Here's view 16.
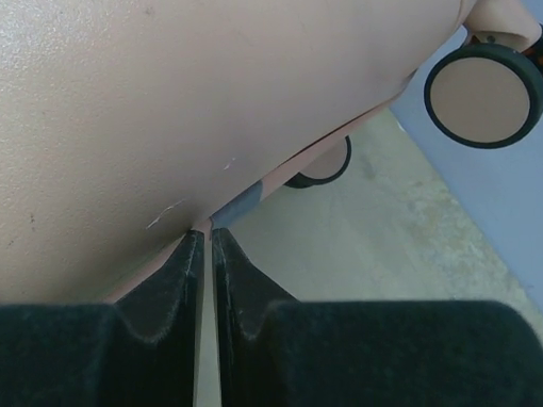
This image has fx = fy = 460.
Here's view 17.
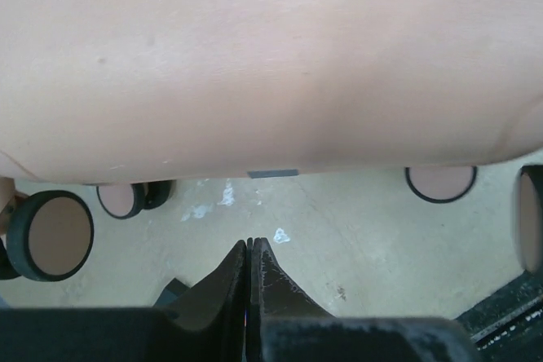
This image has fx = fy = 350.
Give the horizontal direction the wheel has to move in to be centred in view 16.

left

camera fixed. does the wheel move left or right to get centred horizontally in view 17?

right

